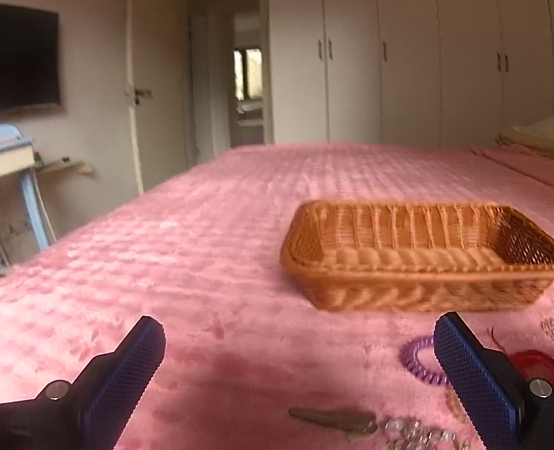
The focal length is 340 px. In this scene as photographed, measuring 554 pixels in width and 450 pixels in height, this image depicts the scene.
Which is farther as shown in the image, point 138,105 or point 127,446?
point 138,105

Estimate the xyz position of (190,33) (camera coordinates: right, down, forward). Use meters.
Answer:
(-1.100, -2.334, 3.563)

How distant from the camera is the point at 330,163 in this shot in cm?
101.8

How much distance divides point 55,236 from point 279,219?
5.300 ft

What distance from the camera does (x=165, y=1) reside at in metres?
2.229

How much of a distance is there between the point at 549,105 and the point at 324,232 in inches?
97.71

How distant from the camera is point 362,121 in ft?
6.776

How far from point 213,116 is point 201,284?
12.642ft

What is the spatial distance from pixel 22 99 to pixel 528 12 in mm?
3175

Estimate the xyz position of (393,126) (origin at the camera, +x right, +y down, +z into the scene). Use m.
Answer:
(0.753, -0.648, 2.040)

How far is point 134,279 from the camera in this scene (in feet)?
1.221

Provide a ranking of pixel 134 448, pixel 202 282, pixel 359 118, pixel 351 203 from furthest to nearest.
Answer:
pixel 359 118, pixel 351 203, pixel 202 282, pixel 134 448

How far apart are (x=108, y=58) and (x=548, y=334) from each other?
2.413 m

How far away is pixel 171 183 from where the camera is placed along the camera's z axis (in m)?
0.866

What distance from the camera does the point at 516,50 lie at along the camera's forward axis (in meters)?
1.669

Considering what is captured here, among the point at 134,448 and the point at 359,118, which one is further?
the point at 359,118

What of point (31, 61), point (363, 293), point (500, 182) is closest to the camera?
point (363, 293)

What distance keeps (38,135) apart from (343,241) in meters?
1.759

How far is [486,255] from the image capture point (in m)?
0.371

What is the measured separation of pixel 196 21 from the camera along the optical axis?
348.6cm

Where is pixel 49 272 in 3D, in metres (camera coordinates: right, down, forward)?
(-0.320, 0.066, 0.391)

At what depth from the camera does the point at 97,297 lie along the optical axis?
0.333 meters

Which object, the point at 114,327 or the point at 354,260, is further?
the point at 354,260
